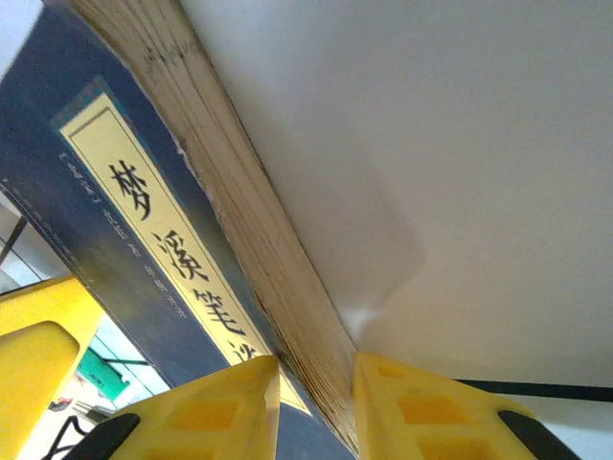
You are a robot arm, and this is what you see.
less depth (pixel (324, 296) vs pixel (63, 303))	Pixel (324, 296)
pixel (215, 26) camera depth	64 millimetres
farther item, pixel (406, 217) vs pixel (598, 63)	Pixel (406, 217)
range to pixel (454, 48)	48 millimetres
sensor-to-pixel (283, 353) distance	88 millimetres
